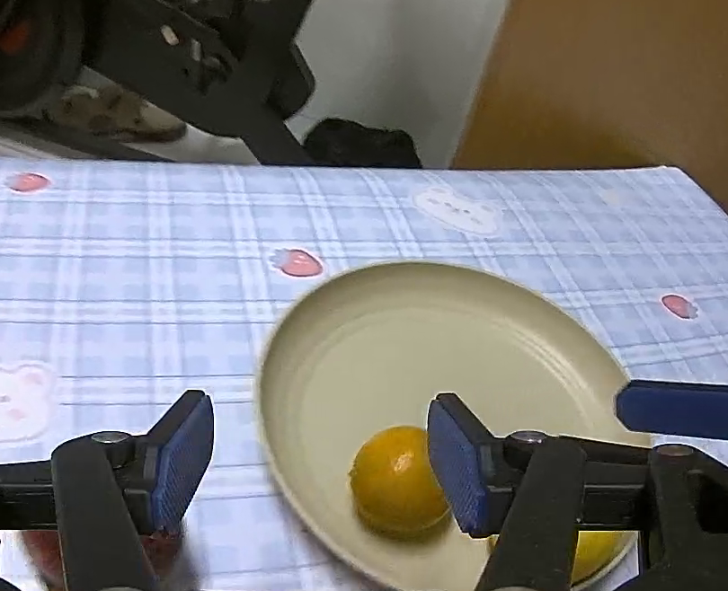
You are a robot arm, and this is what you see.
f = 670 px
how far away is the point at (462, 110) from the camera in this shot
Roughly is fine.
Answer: 129 centimetres
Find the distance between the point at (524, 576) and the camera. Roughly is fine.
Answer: 7 centimetres
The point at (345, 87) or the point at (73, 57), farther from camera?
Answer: the point at (345, 87)
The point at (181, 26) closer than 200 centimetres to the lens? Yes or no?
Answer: yes
